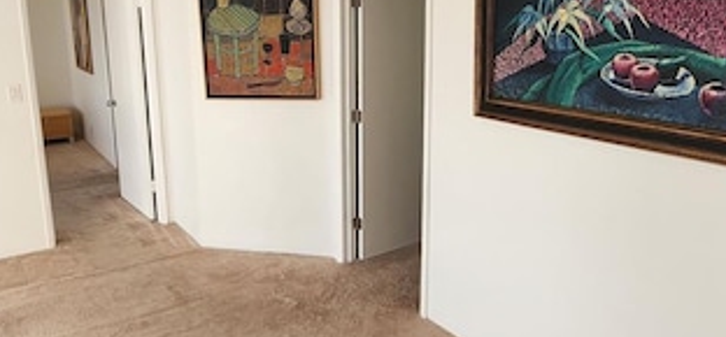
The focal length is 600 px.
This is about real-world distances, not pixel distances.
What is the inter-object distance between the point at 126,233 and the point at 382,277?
76.8 inches

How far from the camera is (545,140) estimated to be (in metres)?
2.43

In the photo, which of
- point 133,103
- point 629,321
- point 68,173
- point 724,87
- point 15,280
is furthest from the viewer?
point 68,173

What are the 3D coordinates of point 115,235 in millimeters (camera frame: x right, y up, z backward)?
(-1803, -484, -4291)

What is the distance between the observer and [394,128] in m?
3.85

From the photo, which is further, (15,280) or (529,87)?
(15,280)

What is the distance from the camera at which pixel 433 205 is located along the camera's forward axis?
3071 mm

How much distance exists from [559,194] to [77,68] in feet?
19.7

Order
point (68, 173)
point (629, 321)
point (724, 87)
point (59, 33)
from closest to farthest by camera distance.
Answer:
point (724, 87) → point (629, 321) → point (68, 173) → point (59, 33)

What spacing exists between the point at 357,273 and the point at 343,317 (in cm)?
55

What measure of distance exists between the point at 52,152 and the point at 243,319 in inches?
176

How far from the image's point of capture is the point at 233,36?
3634 millimetres

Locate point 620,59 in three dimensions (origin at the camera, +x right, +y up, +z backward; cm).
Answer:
(86, 37, -208)

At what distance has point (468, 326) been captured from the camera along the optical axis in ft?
9.91

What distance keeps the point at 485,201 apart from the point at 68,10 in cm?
565

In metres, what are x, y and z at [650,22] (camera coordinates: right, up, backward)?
(0.91, 0.47, -1.97)

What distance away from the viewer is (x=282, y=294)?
348 cm

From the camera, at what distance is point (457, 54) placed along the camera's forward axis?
2730 mm

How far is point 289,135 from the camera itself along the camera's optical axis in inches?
149

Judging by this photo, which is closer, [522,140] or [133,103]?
[522,140]

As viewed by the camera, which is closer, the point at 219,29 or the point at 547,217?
the point at 547,217

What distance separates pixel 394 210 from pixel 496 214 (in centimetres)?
136

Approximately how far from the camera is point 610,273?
7.60ft
